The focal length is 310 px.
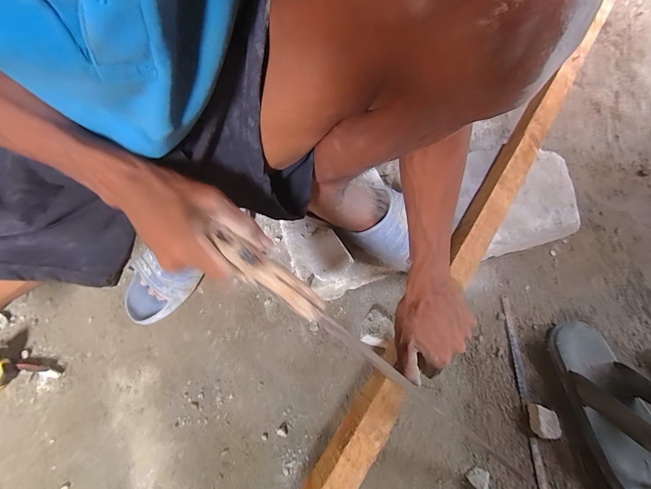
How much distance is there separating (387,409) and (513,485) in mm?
228

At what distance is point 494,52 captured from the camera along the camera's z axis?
0.384 feet

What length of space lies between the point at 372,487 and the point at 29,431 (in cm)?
52.0

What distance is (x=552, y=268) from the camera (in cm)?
57.8

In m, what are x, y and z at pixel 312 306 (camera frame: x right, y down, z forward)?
(-0.012, 0.056, 0.282)

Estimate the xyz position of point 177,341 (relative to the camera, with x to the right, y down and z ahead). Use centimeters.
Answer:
(-24.8, 16.3, 52.8)

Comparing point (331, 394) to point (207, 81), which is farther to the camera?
point (331, 394)

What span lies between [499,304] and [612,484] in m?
0.26

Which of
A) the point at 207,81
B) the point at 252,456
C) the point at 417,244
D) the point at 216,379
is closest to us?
the point at 207,81

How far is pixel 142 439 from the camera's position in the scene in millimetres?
465

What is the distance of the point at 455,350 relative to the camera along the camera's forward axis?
376 mm

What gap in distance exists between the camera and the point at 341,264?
1.498ft

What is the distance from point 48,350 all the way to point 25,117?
449 mm

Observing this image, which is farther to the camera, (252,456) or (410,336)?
(252,456)

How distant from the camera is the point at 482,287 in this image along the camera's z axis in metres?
0.56

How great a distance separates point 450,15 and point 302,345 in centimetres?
49.1

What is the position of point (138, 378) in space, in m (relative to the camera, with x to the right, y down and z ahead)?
(-0.301, 0.215, 0.505)

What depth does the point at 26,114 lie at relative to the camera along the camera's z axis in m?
0.26

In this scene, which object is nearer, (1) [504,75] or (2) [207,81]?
(1) [504,75]

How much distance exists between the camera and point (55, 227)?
12.74 inches

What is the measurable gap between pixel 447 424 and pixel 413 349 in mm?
185

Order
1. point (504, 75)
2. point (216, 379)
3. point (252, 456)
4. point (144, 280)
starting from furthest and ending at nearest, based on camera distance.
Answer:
point (144, 280), point (216, 379), point (252, 456), point (504, 75)

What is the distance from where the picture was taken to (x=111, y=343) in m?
0.53
